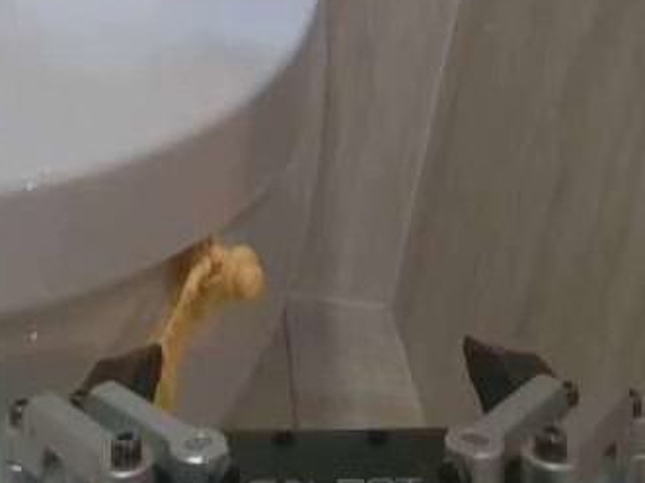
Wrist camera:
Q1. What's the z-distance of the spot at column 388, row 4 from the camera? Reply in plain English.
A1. It's about 86.7 centimetres away.

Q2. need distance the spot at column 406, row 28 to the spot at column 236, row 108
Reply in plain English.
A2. Roughly 67.4 centimetres.

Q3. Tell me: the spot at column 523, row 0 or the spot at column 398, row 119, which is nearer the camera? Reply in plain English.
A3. The nearer one is the spot at column 523, row 0.

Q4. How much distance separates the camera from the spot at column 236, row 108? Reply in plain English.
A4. It's about 25.1 centimetres away.

